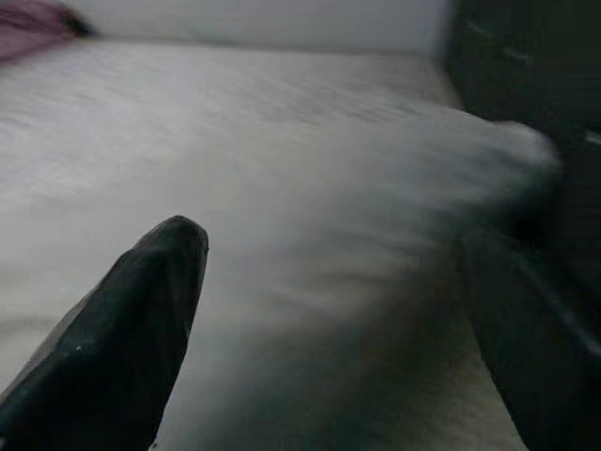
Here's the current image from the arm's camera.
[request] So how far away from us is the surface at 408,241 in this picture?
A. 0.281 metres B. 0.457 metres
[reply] A
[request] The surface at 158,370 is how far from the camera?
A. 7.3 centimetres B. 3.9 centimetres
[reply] A
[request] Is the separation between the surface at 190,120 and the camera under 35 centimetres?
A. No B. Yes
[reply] A
